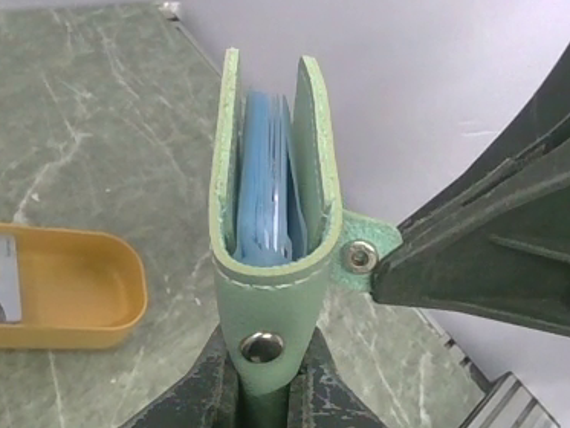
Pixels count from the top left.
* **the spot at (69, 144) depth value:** 72.4 centimeters
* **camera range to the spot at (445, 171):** 81.6 centimeters
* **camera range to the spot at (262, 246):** 9.9 centimeters
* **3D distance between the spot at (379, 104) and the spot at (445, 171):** 12.1 centimeters
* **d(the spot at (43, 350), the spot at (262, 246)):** 51.6 centimeters
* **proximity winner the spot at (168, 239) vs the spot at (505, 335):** the spot at (168, 239)
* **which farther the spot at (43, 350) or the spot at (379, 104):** the spot at (379, 104)
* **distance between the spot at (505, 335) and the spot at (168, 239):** 44.0 centimeters
